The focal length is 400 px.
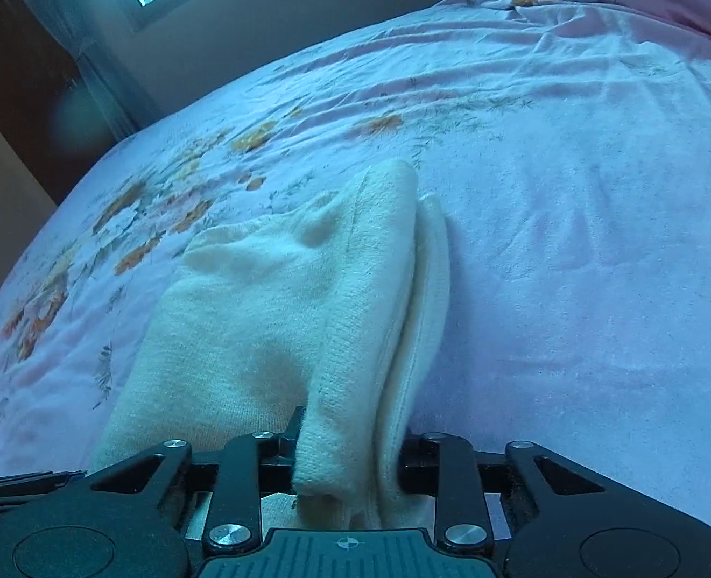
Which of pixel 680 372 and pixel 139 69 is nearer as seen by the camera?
pixel 680 372

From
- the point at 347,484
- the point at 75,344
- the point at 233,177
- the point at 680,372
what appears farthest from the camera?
the point at 233,177

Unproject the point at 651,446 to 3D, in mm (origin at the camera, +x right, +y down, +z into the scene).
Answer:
(107, 53, 107)

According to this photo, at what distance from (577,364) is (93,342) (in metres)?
0.353

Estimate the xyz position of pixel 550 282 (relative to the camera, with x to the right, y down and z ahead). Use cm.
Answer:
(8.9, -0.4, 17.0)

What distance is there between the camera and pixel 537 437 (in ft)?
0.421

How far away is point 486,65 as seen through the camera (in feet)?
1.219

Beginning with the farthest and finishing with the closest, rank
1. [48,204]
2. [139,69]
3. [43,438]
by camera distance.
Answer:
[48,204]
[139,69]
[43,438]

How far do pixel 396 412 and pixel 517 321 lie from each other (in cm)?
8.2

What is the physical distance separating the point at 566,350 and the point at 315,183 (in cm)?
23.3

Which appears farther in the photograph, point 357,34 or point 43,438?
point 357,34

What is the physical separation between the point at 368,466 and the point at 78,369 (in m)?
0.300

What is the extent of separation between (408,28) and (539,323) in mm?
645

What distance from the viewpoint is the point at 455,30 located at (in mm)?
505

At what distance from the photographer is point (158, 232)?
1.285 ft

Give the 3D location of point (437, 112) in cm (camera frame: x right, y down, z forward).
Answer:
(7.2, -15.6, 32.6)

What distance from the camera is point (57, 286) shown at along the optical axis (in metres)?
0.454

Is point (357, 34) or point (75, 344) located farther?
point (357, 34)

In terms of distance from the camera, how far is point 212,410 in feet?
0.493

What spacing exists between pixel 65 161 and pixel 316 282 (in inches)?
102.01

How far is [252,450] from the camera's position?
0.284 ft

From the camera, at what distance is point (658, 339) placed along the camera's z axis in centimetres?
13.1

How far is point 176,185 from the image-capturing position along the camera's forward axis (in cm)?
47.3
